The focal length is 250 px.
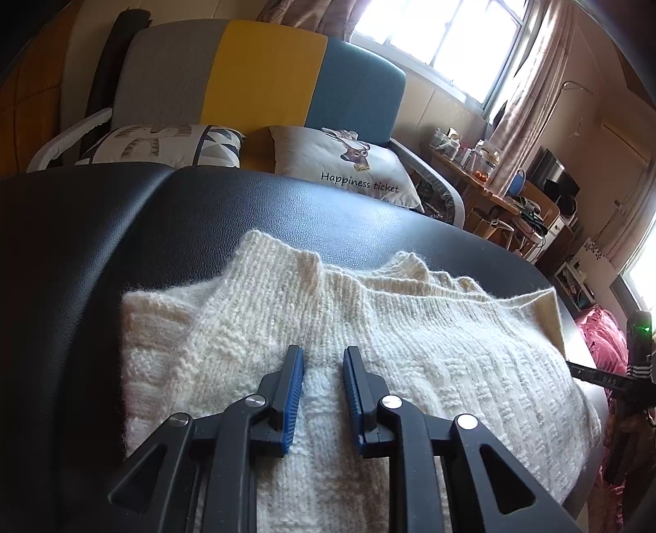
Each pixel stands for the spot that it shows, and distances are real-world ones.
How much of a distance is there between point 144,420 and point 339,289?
13.7cm

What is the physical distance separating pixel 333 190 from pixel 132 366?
0.309m

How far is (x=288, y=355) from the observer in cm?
11.1

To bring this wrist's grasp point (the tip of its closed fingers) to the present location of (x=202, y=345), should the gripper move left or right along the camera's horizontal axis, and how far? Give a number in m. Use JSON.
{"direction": "left", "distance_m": 0.059}

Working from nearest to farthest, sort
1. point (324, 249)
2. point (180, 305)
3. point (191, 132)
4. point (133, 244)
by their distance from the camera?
point (180, 305), point (133, 244), point (324, 249), point (191, 132)

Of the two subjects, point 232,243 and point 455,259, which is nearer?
point 232,243

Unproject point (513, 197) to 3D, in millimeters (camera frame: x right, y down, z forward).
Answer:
(1410, -656, 1389)

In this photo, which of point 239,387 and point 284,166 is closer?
point 239,387

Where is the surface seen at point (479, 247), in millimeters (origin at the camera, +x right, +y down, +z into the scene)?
(292, -73, 399)

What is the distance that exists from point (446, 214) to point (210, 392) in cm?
79.9

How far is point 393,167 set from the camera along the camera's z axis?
0.796 metres

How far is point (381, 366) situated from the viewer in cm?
13.3

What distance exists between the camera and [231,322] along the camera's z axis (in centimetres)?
12.7

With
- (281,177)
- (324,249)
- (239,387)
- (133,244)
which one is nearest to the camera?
(239,387)

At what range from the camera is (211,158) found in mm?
537

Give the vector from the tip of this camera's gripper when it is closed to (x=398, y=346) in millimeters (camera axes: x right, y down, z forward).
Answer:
(46, 2, 15)

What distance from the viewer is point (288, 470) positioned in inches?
3.20

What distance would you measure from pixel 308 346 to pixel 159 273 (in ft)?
0.403

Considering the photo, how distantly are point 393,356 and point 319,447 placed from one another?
0.229ft

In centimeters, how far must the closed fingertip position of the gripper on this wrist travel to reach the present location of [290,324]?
2.4

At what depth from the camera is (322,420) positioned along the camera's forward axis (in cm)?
10.1

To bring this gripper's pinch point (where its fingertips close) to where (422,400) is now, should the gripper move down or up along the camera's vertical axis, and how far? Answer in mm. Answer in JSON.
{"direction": "down", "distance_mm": 28}

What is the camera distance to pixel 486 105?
43.00 inches

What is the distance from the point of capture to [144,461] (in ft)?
0.145

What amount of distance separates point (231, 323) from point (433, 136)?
4.945 feet

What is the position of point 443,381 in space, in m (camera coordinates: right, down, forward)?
(0.073, 0.057, 0.132)

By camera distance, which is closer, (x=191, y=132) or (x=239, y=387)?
(x=239, y=387)
